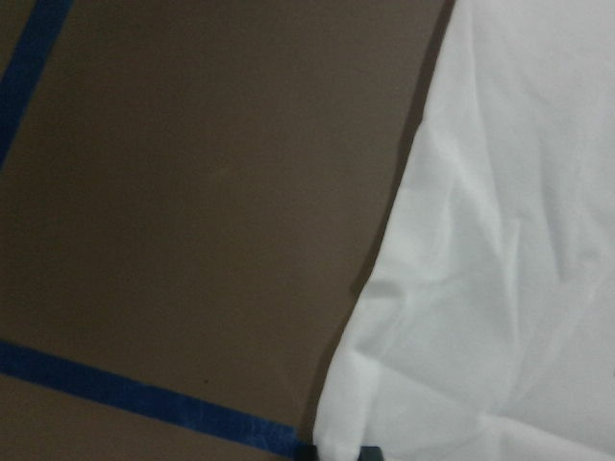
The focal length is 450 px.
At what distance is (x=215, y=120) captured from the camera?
0.492ft

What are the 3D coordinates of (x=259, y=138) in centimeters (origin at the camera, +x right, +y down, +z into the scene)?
(-1.6, -3.2, 15.2)

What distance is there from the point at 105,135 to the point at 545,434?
191mm

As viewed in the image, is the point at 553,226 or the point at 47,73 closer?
the point at 47,73

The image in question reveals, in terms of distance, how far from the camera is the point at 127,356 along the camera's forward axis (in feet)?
0.47

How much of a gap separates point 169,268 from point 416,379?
94 mm

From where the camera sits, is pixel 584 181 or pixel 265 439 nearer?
pixel 265 439

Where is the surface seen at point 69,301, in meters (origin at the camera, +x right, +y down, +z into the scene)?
(-0.075, 0.022, 0.141)

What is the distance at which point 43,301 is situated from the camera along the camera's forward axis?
5.51 inches

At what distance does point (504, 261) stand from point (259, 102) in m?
0.11

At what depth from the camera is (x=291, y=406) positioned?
6.03 inches

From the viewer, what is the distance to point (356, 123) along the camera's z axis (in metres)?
0.16

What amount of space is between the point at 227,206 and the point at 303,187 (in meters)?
0.03

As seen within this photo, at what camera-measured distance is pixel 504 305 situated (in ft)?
0.54

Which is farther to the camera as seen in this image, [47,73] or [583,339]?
[583,339]

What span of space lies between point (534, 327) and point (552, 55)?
0.342 feet

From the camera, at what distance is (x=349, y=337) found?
15.6 centimetres

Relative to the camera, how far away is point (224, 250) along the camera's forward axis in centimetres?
15.0

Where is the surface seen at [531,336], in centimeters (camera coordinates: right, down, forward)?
(8.4, 3.9, 16.7)

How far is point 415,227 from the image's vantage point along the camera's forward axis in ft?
0.53

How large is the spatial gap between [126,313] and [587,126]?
0.599 feet
